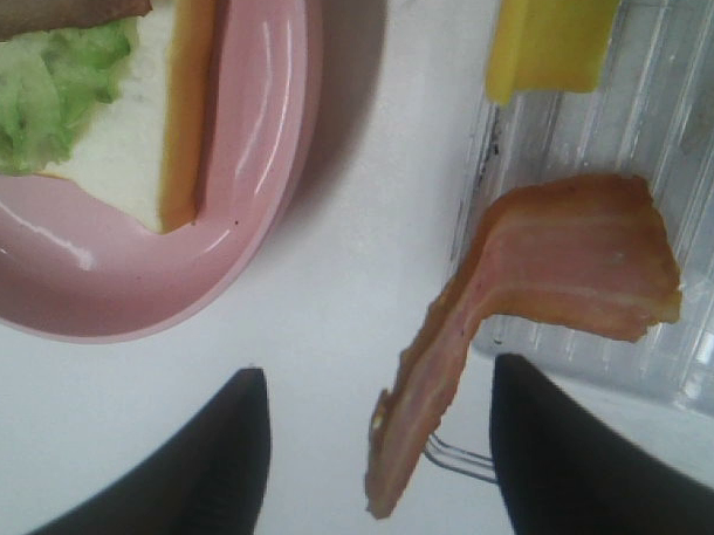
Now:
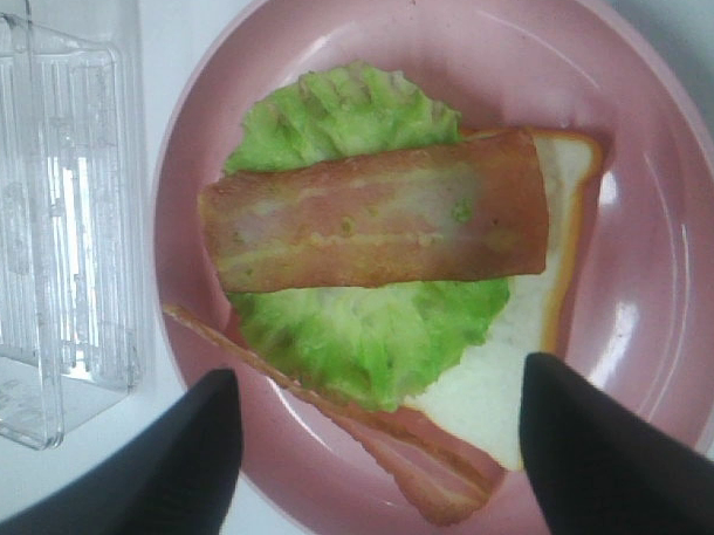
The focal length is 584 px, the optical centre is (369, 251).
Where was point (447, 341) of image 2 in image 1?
[77, 98]
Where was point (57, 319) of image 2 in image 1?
out of view
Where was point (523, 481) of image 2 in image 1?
[184, 251]
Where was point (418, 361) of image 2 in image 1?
[53, 121]
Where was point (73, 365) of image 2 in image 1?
out of view
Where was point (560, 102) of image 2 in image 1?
out of view
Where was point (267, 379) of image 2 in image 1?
out of view
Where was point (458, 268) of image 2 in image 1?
[74, 12]
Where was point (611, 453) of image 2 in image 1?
on the gripper
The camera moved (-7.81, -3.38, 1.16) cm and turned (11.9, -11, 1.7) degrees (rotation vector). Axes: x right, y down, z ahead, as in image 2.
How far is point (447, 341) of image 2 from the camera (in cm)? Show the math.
Same point in image 1: (77, 98)
Lens distortion: small
Without the rotation = (77, 98) rotated by (-11.9, 11, -1.7) degrees = (211, 235)
Parallax in x = 211 - 447 = -236 px
Pixels from centre = 211 - 369 = -158 px
Depth = (focal length * move right - pixels from centre * move ahead) / parallax = (584 * (-7.81) - (-158) * 1.16) / (-236) = (-4561.04 - (-183.28)) / (-236) = -4377.76 / (-236) = 18.5 cm
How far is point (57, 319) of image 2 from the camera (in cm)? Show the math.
Same point in image 1: out of view, so can't triangulate
Depth ~ 31.6 cm
